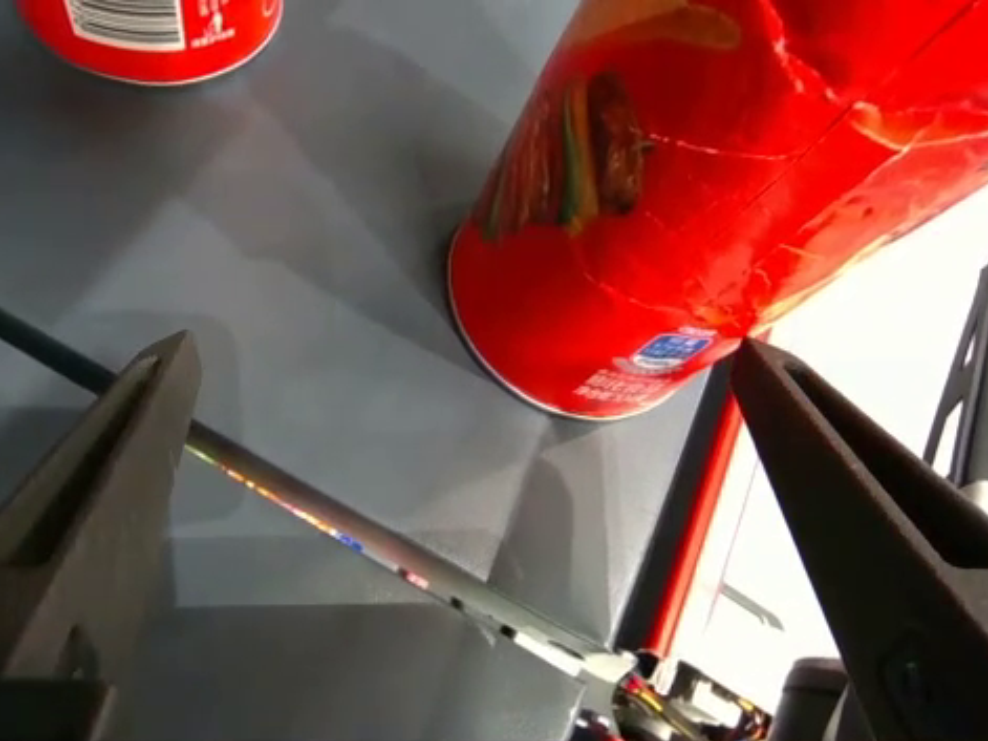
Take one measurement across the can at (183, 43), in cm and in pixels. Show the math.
True size: about 5.3 cm
Edge pixels: (45, 43), (267, 43)
Apparent size = 267 - 45 = 222 px
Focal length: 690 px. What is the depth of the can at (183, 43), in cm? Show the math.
Distance from the camera = focal length * true size / apparent size = 690 * 5.3 / 222 = 16.5 cm
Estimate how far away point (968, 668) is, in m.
0.072
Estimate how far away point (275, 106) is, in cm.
18.3
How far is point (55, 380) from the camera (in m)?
0.148
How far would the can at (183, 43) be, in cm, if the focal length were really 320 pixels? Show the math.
Distance from the camera = focal length * true size / apparent size = 320 * 5.3 / 222 = 7.6 cm
